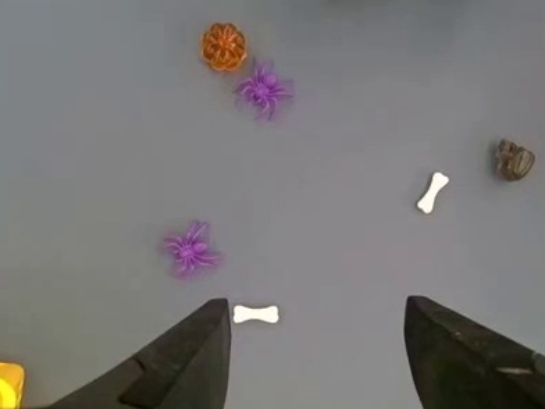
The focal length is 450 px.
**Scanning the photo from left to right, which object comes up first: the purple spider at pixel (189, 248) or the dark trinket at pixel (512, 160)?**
the purple spider

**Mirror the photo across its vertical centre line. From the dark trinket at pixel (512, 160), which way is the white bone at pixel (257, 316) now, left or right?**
right

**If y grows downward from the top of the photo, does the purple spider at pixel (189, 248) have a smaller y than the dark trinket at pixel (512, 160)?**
no

